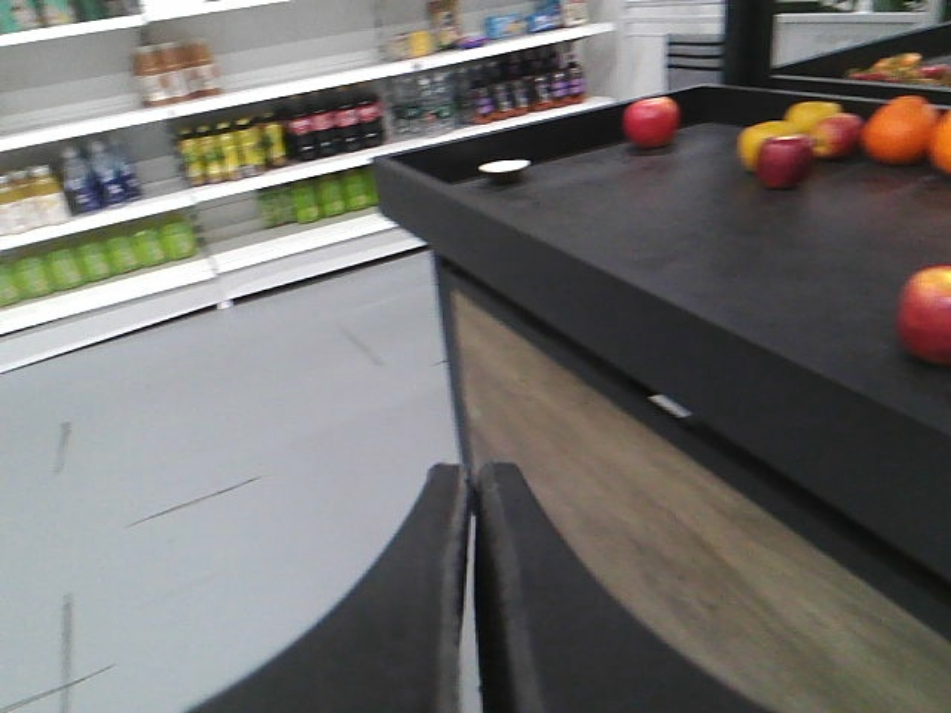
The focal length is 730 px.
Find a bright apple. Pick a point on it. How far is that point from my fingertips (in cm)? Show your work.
Where the fingertips would meet: at (470, 517), depth ≈ 12.0 cm
Bright apple: at (651, 119), depth ≈ 133.0 cm
Forward = object depth - fingertip depth = 133.0 - 12.0 = 121.0 cm
Right of the fingertips ≈ 32.7 cm
Down from the fingertips ≈ -41.9 cm
Total distance = √(forward² + right² + down²) = √(121.0² + 32.7² + (-41.9)²) = 132.2 cm
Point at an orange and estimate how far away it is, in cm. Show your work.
Location: (896, 134)
Opposite edges: (887, 162), (910, 95)
Size in pixels = √((910 - 887)² + (162 - 95)²) = 71 px
True size ≈ 9.8 cm
Depth = focal length · true size / size in pixels = 730 · 9.8 / 71 = 100.8 cm
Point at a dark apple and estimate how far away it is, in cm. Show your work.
Location: (926, 293)
Opposite edges: (924, 269), (924, 360)
Size in pixels = 360 - 269 = 91 px
True size ≈ 7.3 cm
Depth = focal length · true size / size in pixels = 730 · 7.3 / 91 = 58.6 cm
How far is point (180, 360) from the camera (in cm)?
248.3
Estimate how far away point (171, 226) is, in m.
2.89
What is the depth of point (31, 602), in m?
1.53
